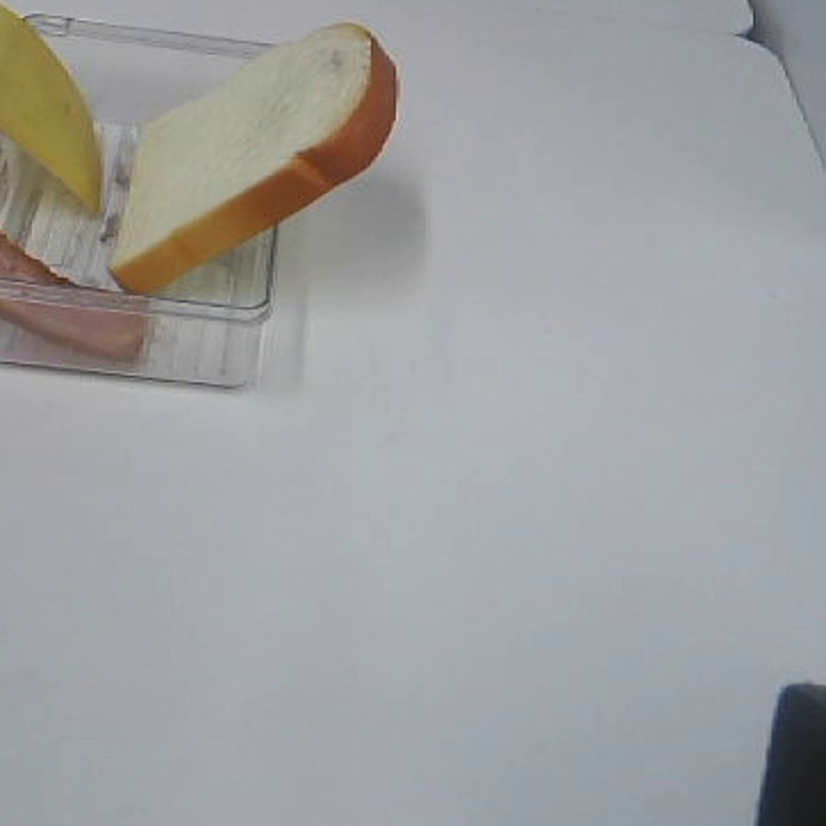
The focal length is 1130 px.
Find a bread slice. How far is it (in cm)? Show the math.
Position in the image: (299, 121)
Edges: (120, 229), (392, 64)
Size in the image = √((392 - 120)² + (229 - 64)²) = 318 px
Actual size ≈ 13.0 cm
Distance from the camera = focal length · actual size / size in the image = 1130 · 13.0 / 318 = 46.2 cm
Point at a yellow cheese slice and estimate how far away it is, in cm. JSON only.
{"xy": [5, 76], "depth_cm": 49.1}
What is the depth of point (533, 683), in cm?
38.5
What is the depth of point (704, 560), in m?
0.42
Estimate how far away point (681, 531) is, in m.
0.43
